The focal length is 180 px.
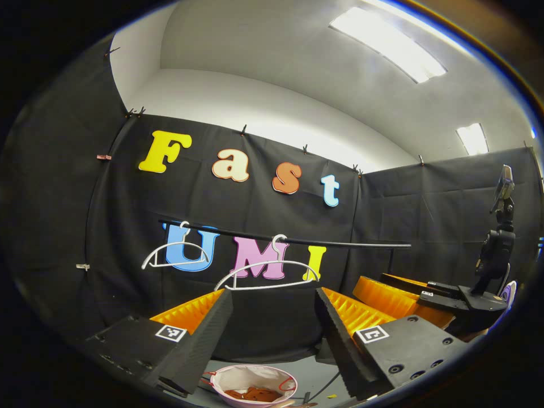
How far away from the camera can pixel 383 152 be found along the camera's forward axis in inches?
82.73

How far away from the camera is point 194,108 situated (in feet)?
4.457

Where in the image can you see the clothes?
[254, 393]

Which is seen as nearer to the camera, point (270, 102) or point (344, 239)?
point (344, 239)

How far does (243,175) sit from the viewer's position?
43.14 inches

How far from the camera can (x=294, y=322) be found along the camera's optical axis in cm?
99.1

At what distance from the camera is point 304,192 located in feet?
3.982

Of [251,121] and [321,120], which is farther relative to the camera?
[321,120]

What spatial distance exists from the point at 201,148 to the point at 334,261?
48.80 inches

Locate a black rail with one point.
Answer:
(287, 240)

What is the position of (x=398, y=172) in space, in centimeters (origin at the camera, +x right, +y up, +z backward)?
(97.2, 28.2, -113.9)

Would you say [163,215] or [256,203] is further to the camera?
[256,203]

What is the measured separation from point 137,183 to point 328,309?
113.8 cm

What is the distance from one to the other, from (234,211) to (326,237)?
0.602 metres

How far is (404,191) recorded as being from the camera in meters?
1.065

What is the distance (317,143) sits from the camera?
1.770m

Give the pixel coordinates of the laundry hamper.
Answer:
(230, 379)

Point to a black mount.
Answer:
(496,249)

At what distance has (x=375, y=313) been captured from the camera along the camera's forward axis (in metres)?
0.081

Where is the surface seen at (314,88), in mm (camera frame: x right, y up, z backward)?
(530, 1685, -1842)

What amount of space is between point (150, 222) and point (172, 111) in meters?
1.164
